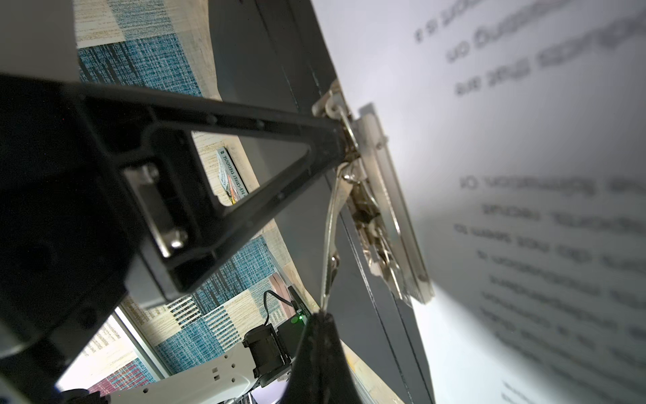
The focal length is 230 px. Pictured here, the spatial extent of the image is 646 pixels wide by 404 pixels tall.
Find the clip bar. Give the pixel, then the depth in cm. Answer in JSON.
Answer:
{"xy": [384, 195], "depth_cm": 8.6}

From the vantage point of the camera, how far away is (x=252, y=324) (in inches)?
30.41

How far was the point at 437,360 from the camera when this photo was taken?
115 millimetres

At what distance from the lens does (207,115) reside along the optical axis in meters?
0.075

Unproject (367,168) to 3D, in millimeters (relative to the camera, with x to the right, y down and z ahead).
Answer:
(19, -11, 89)

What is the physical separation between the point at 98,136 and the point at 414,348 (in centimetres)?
16.8

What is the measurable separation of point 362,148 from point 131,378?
89.4cm

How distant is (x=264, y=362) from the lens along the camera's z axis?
0.400 meters

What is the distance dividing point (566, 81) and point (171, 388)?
1.466 feet

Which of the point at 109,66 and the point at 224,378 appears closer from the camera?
the point at 224,378

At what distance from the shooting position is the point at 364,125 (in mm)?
80

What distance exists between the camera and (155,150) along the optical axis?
0.230ft

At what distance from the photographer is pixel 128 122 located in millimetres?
65

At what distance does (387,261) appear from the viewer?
0.113m

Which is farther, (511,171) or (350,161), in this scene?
(350,161)

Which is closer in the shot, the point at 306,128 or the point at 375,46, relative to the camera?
the point at 375,46

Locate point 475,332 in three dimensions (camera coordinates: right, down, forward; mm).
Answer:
(56, 44, 81)

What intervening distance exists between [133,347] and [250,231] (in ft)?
2.596
